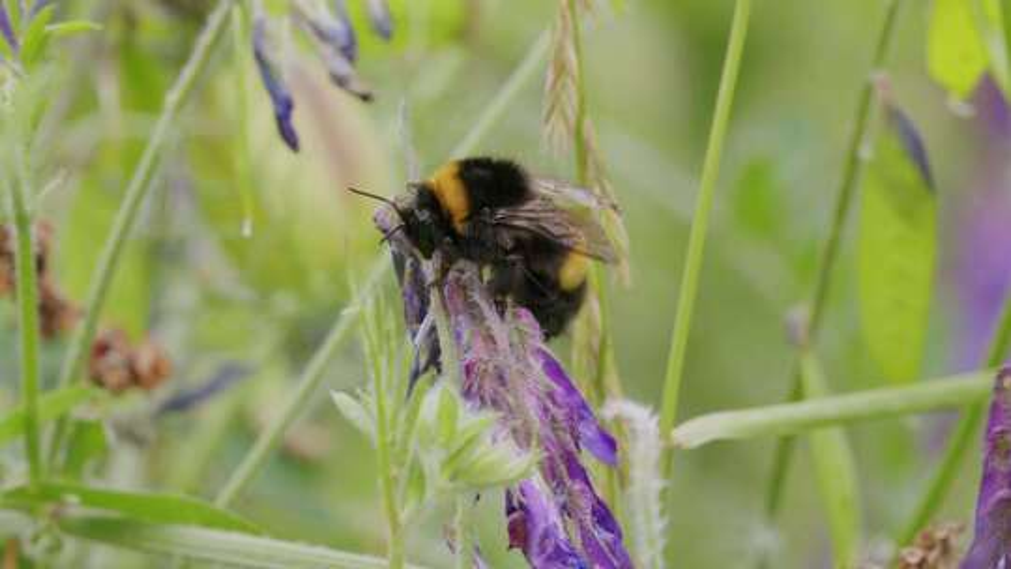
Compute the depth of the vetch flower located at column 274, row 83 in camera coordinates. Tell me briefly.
Looks like 21 cm.
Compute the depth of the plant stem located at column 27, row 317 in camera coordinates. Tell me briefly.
Looks like 20 cm.
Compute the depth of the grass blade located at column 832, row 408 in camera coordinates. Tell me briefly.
Looks like 21 cm.
